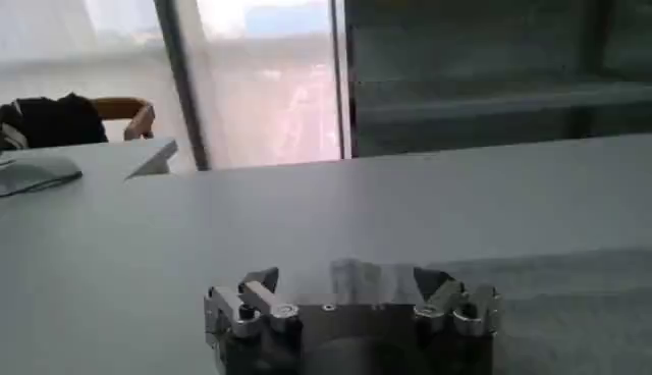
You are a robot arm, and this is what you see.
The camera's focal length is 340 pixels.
which of the spot at pixel (433, 195) and the spot at pixel (538, 121) does the camera see from farther away
Answer in a sentence.
Answer: Between the spot at pixel (433, 195) and the spot at pixel (538, 121), the one lying at greater depth is the spot at pixel (538, 121).
Find the distance between the spot at pixel (112, 99) and the spot at pixel (155, 183). Give it in mm. Answer in a sentence.
Answer: The direct distance between the spot at pixel (112, 99) and the spot at pixel (155, 183) works out to 1253 mm.
For the spot at pixel (565, 177) and the spot at pixel (59, 64), whose distance to the camera is larger? Answer in a sentence.
Answer: Depth comparison of the spot at pixel (565, 177) and the spot at pixel (59, 64): the farther is the spot at pixel (59, 64).
Can you tell how far the spot at pixel (155, 183) is from the camera (mm)? Answer in a sentence.
Answer: Seen from the camera, the spot at pixel (155, 183) lies at a depth of 444 mm.
From where this photo was taken, how far away is the spot at pixel (119, 329) (mm)? Answer in a sentence.
Answer: From the lens, the spot at pixel (119, 329) is about 223 mm away.
How much is the distance from the spot at pixel (59, 64) to the spot at pixel (433, 195) (mm)? Answer in a sentence.
Answer: The distance of the spot at pixel (59, 64) from the spot at pixel (433, 195) is about 1838 mm.
In this picture, how far from the camera is the spot at pixel (112, 99) (mm)? Answer in a sentence.
Answer: Looking through the camera, the spot at pixel (112, 99) is about 1420 mm away.
